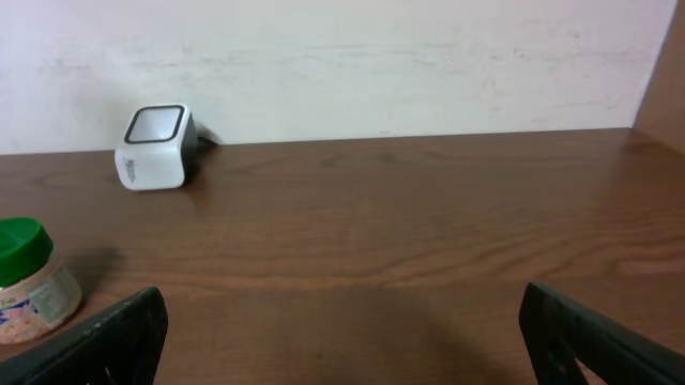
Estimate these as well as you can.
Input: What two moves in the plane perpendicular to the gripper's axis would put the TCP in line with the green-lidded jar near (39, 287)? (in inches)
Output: Move 9.1 in to the left and 4.2 in down.
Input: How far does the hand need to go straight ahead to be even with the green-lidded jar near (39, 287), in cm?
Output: 13.6 cm from the fingertips.
